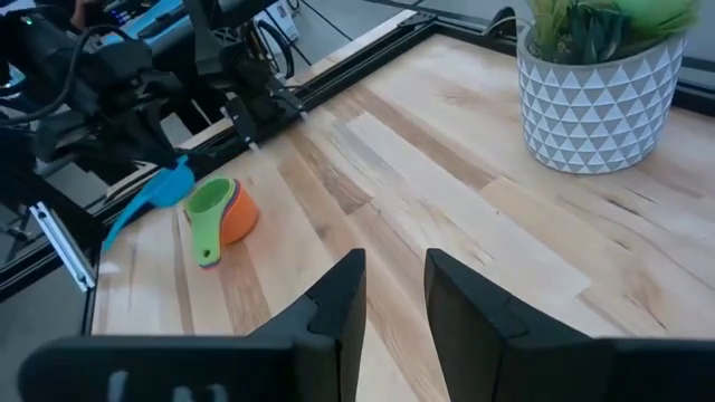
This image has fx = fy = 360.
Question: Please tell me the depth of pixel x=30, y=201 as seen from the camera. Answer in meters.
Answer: about 0.536 m

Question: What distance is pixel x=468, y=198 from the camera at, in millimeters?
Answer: about 407 mm

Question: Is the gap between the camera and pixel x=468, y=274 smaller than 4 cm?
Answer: no

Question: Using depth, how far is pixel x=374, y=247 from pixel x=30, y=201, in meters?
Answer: about 0.531 m

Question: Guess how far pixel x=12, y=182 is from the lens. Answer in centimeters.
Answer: about 51.6 cm

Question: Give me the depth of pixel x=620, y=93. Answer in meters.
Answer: about 0.299 m

